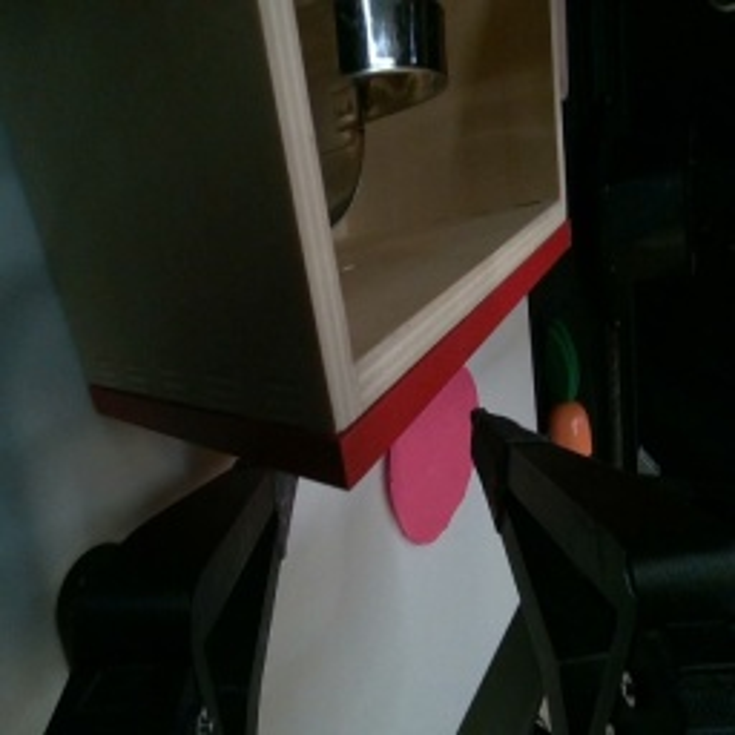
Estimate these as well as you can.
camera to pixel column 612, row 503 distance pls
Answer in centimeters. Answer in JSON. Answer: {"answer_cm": 8.5}
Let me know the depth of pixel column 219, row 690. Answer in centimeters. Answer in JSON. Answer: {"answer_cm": 9.8}
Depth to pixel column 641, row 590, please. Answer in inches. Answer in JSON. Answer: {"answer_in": 2.8}
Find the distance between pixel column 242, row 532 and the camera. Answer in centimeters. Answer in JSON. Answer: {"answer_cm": 9.6}
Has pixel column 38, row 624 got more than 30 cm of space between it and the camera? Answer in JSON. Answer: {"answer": false}
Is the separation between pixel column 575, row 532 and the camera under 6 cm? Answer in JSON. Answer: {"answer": false}
